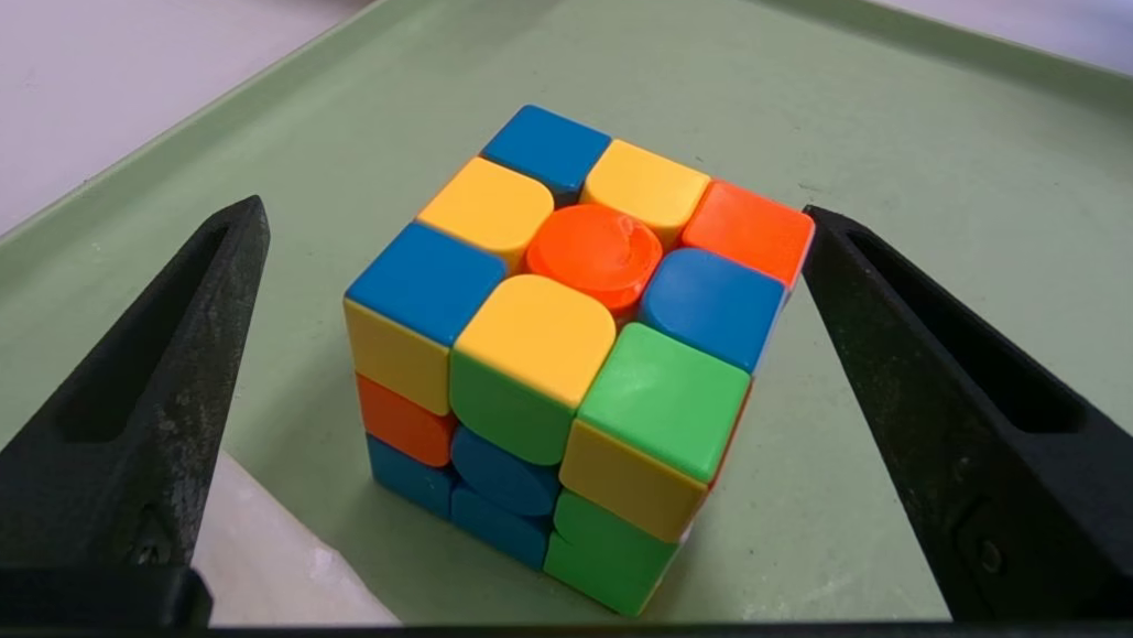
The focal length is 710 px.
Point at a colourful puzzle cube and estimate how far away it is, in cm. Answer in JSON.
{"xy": [564, 309], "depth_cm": 8.6}
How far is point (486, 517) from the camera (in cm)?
11.4
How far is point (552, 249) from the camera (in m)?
0.092
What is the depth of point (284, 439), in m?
0.133
